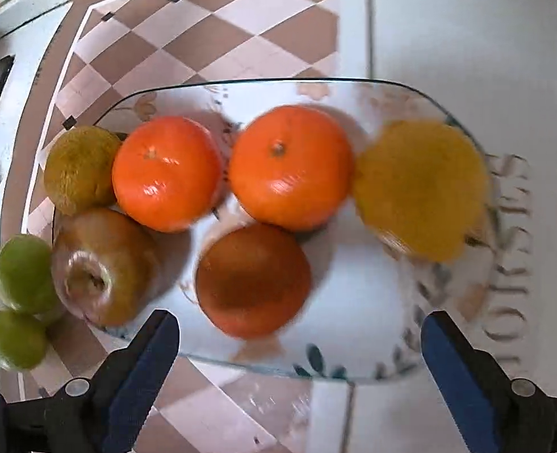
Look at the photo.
* **camera depth of the point at 137,288 (centimetres):** 16.5
* **camera depth of the point at 89,178 (centimetres):** 17.6
* **camera depth of the point at 58,363 (centimetres):** 23.0
* **camera depth of the point at 377,270 (centimetres):** 18.0
* **camera depth of the point at 377,404 (centimetres):** 17.7
* **camera depth of the point at 527,231 (centimetres):** 17.0
* **the point at 49,110 camera depth (centimetres):** 27.1
